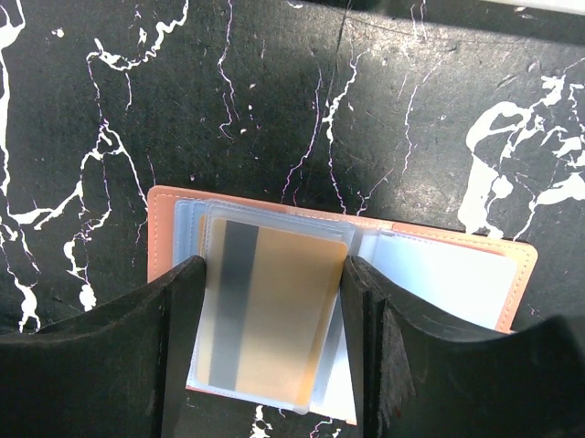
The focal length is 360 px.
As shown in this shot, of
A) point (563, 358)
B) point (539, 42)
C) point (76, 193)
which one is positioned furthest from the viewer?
point (76, 193)

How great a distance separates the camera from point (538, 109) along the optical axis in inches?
4.87

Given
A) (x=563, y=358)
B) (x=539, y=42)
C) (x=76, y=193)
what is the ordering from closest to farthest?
(x=563, y=358), (x=539, y=42), (x=76, y=193)

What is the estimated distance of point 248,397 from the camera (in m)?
0.174

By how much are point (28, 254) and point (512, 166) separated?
214mm

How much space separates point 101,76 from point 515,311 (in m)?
0.192

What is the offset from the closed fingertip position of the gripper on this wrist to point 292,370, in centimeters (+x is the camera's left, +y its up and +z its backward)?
(-0.8, -5.2, -1.7)

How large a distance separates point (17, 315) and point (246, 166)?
5.91 inches

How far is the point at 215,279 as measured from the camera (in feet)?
0.493

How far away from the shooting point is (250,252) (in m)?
0.145

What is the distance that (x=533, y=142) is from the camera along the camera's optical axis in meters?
0.128

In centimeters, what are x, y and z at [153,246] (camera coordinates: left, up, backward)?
(6.2, -1.1, -15.7)

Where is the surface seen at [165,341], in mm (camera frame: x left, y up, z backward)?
(34, -32, -96)

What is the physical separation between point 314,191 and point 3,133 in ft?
0.433

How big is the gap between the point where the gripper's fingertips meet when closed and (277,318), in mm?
26

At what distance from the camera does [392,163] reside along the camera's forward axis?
0.136 m

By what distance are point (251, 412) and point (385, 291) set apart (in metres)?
0.136

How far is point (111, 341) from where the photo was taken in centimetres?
6.7

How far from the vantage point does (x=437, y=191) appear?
0.138m

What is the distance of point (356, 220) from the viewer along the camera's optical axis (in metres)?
0.145

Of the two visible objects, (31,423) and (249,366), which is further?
(249,366)

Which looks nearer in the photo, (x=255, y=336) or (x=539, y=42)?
(x=539, y=42)

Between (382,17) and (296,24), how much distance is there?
2.9 cm

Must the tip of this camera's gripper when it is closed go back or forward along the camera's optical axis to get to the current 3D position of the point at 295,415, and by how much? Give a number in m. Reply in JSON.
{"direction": "forward", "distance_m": 0.042}

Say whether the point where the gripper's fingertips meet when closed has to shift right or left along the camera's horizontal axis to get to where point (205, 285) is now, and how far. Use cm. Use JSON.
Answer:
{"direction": "left", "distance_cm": 2.7}

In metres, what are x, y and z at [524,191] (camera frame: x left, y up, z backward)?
(-0.087, 0.012, -0.135)

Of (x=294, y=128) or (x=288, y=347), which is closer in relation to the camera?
(x=294, y=128)
